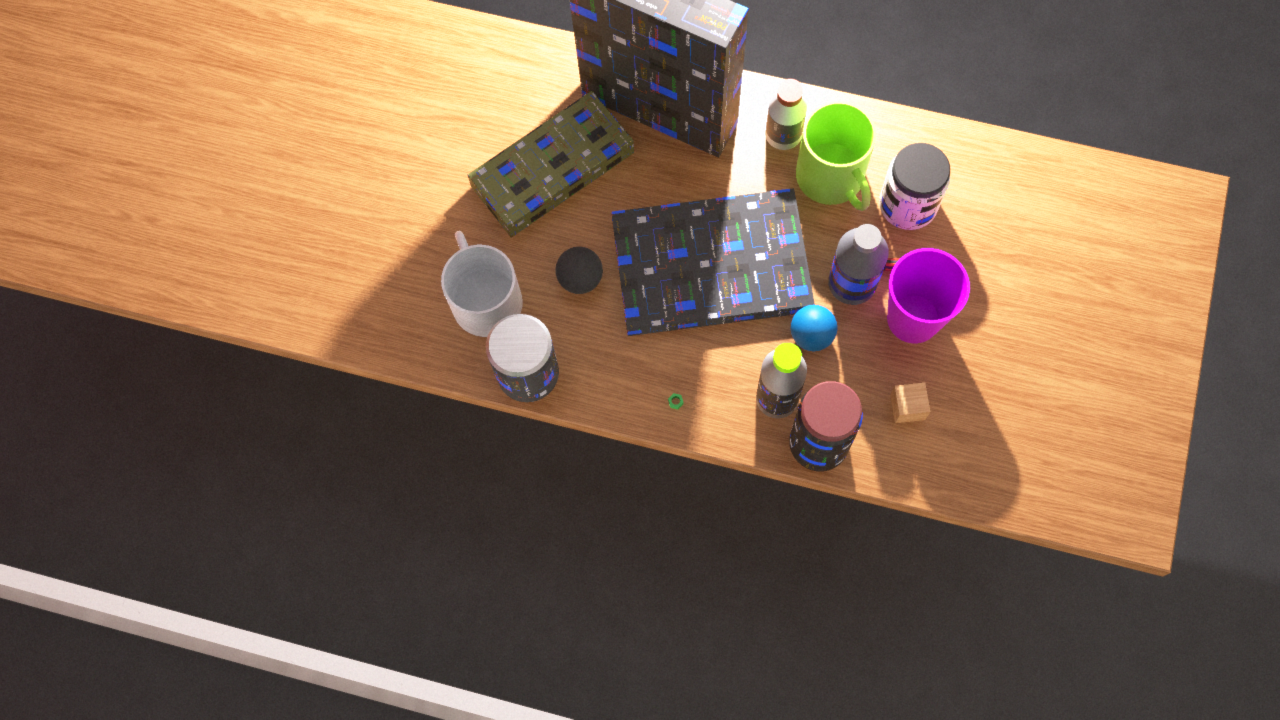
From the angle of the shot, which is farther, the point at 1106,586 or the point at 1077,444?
the point at 1106,586

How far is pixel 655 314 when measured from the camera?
1658 millimetres

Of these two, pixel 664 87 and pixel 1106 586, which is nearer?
pixel 664 87

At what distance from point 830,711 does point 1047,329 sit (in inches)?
30.65

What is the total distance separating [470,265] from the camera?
5.483 feet

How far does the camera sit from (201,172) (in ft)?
5.759

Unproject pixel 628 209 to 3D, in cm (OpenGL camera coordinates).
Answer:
(-1.4, 18.3, -170.1)

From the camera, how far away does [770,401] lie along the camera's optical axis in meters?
1.583

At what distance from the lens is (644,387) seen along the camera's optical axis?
65.15 inches

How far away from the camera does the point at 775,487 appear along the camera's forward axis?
226.1 centimetres

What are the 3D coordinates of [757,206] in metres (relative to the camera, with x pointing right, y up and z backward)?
(0.143, 0.186, -1.698)

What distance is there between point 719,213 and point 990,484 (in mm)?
452

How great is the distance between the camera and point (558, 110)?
69.68 inches

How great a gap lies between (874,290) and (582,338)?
353mm

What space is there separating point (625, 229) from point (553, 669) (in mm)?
814

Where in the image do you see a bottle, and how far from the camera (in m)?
(786, 115), 1.667 m

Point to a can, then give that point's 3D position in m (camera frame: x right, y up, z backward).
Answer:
(522,357), at (-0.131, 0.003, -1.554)

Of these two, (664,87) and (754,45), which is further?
(754,45)

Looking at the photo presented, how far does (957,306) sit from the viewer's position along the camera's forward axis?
5.200 ft
